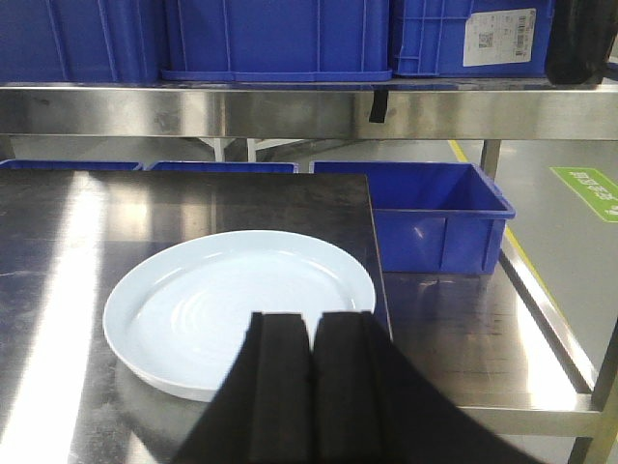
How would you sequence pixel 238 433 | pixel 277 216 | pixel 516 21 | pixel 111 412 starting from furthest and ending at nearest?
1. pixel 516 21
2. pixel 277 216
3. pixel 111 412
4. pixel 238 433

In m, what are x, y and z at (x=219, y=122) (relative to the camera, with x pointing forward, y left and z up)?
(0.573, 0.106, 0.110)

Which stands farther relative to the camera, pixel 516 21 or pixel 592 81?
pixel 516 21

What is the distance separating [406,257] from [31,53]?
2.621ft

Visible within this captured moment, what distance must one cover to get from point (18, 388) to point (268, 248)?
0.653 feet

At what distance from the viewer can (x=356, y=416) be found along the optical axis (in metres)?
0.081

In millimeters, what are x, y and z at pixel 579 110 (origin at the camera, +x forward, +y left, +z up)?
(543, -304, 117)

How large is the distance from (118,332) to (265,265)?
0.420 ft

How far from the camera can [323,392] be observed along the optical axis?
8.8 cm

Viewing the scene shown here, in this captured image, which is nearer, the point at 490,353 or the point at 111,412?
the point at 111,412

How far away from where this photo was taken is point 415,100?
0.550 meters

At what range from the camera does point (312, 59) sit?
713 millimetres

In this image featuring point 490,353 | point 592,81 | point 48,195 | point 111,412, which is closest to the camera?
point 111,412

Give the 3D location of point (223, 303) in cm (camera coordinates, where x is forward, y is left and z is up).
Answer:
(35.1, 6.2, -6.4)

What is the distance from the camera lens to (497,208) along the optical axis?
1.015 m

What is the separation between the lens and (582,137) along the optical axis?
55.7 centimetres

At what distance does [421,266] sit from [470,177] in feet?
0.800

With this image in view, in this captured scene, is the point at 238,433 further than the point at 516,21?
No

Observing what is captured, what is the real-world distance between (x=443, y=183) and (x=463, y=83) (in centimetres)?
60.6

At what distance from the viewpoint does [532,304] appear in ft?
3.337

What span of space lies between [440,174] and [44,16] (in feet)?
2.993

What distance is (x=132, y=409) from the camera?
0.266m

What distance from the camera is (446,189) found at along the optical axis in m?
1.224
